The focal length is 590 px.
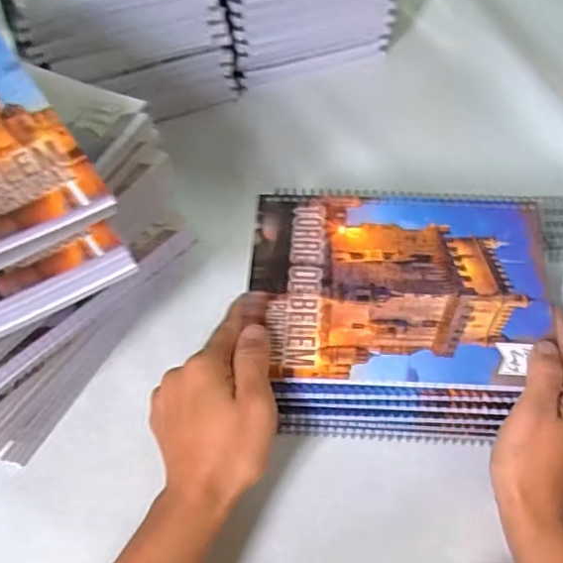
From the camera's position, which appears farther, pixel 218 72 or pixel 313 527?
pixel 218 72

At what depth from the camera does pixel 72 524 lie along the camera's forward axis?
369 mm

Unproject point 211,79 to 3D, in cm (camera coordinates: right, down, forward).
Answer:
(-5.6, -16.7, 57.0)

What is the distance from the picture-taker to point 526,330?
359 millimetres

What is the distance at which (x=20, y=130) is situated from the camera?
330mm

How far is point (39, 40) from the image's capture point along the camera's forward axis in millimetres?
499

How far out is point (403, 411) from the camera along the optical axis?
357mm

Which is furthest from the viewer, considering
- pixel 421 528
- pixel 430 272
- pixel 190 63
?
pixel 190 63

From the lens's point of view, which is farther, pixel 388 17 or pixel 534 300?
pixel 388 17

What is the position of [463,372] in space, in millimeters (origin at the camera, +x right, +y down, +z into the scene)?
(111, 57, 342)

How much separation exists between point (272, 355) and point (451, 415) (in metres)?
0.119

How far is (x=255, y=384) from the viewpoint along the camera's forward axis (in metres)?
0.324

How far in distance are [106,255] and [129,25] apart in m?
0.274

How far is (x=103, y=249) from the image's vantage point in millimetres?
322

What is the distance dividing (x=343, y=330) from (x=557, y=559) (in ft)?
0.599

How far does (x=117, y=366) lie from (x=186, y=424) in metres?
0.123

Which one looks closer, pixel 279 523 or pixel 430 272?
pixel 279 523

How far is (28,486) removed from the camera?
1.265 ft

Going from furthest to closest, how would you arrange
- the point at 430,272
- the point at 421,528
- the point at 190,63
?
1. the point at 190,63
2. the point at 430,272
3. the point at 421,528

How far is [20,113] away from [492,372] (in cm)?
29.1

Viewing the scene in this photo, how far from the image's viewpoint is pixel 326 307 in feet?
1.236

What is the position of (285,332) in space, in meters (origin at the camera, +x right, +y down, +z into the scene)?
(0.005, 0.035, 0.367)

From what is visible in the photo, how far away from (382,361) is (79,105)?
0.252 m
